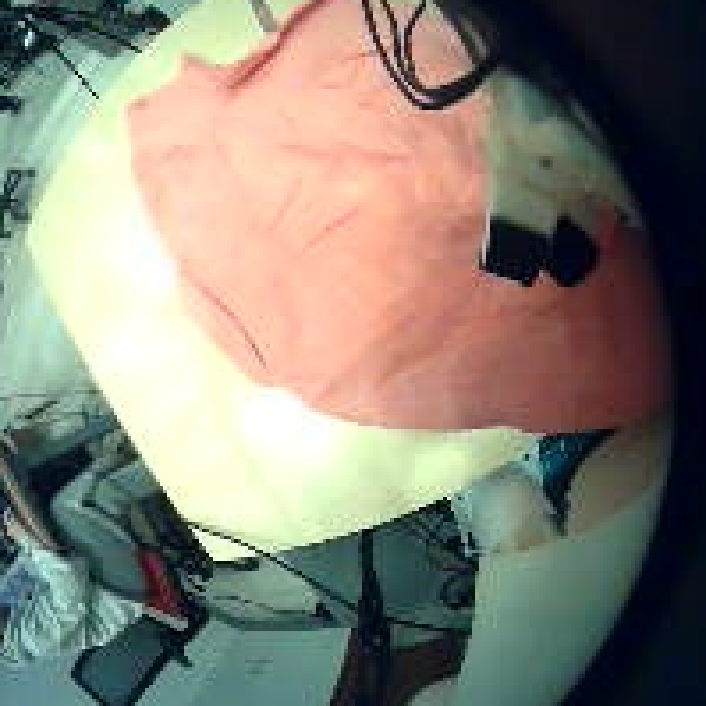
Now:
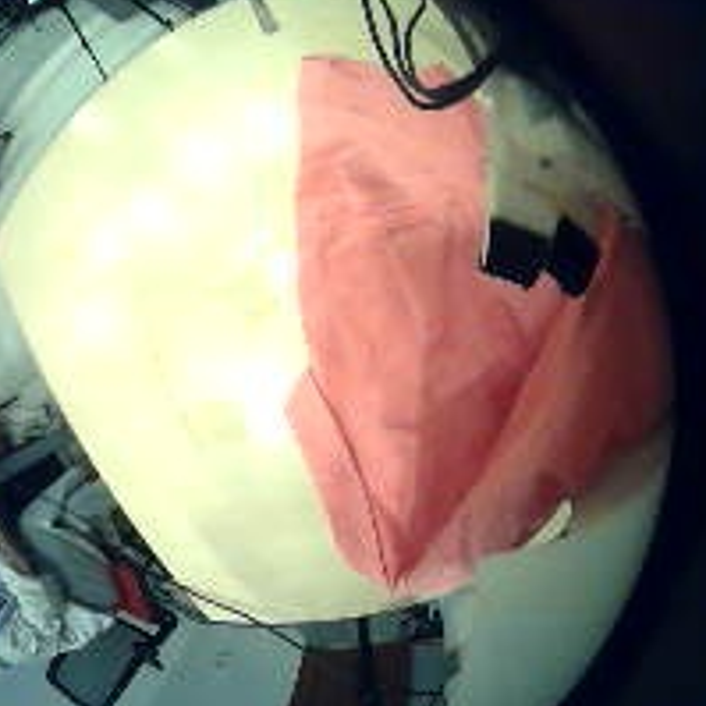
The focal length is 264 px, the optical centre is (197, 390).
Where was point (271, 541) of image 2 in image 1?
[247, 424]
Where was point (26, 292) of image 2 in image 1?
[53, 263]
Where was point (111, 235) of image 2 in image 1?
[106, 204]
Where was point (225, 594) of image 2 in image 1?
[222, 515]
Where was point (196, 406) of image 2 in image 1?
[168, 303]
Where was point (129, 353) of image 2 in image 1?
[122, 279]
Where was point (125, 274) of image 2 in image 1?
[116, 225]
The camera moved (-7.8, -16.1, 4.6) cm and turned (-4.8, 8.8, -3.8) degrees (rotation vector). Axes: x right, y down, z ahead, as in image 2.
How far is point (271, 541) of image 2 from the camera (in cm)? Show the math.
In image 1: (247, 424)
Lens distortion: too large to triangulate
Depth ≈ 28.2 cm
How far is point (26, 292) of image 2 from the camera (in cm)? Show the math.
In image 1: (53, 263)
Lens distortion: too large to triangulate
Depth ≈ 33.5 cm
